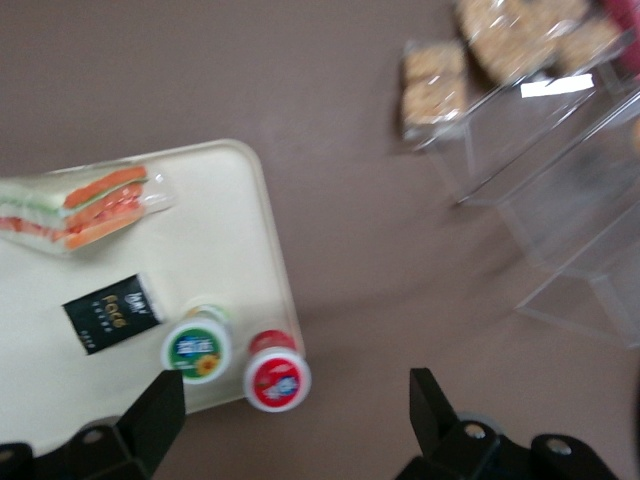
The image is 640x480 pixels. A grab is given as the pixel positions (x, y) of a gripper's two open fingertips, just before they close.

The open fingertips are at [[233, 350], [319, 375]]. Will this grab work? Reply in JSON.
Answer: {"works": true}

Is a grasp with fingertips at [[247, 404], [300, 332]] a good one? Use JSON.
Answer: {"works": true}

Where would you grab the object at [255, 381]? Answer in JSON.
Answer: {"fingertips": [[234, 377], [316, 362]]}

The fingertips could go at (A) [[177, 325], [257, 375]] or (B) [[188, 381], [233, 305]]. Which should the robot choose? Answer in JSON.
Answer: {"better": "B", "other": "blocked"}

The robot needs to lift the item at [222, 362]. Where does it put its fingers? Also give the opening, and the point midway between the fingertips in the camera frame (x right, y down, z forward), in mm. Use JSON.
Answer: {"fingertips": [[160, 334], [241, 347]], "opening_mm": 75, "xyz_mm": [-116, 95, 362]}

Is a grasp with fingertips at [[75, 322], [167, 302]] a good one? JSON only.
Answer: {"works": false, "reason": "blocked"}

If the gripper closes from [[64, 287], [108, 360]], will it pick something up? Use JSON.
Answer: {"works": true}

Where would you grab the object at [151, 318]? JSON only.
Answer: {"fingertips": [[104, 277], [125, 344]]}

